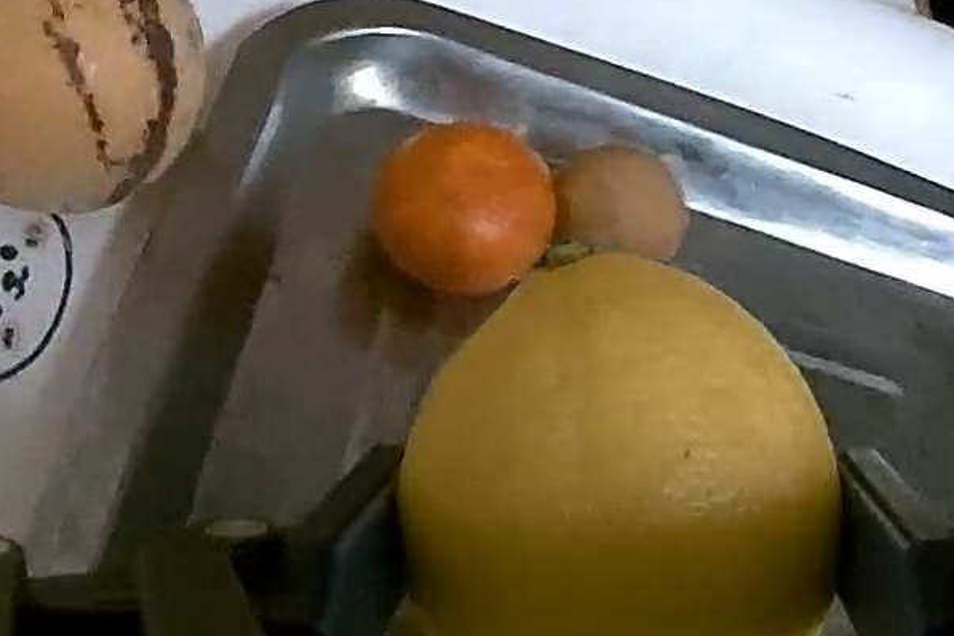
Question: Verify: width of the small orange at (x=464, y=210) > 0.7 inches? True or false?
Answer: true

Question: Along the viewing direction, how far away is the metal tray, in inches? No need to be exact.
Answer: It's 8 inches away.

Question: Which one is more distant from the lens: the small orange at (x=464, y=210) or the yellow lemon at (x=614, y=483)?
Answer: My answer is the small orange.

